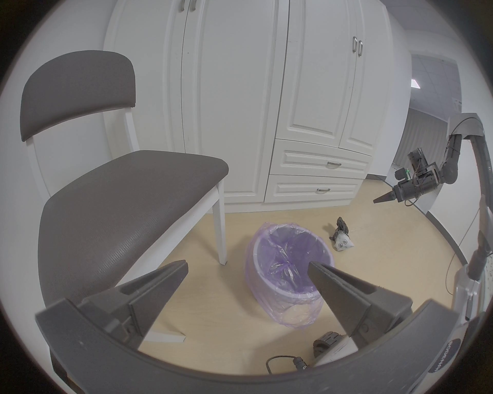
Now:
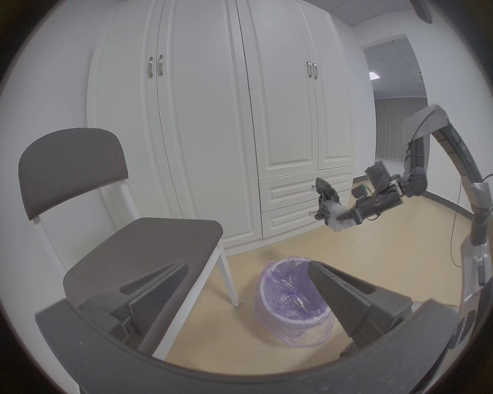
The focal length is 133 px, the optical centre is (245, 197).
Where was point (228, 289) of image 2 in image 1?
[218, 244]
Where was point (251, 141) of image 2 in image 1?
[277, 95]
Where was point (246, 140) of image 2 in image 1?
[272, 91]
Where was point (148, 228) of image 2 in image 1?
[145, 158]
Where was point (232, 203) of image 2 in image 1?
[241, 156]
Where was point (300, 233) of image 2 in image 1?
[302, 208]
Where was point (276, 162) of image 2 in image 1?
[298, 125]
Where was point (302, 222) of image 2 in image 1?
[307, 197]
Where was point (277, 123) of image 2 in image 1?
[309, 84]
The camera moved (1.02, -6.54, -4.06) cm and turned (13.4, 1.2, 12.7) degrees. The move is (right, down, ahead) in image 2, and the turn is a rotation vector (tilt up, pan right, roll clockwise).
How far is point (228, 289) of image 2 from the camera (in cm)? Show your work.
Same point in image 1: (218, 244)
Lens distortion: too large to triangulate
Depth ≈ 42.7 cm
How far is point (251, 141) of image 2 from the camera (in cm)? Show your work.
Same point in image 1: (277, 95)
Lens distortion: too large to triangulate
Depth ≈ 58.6 cm
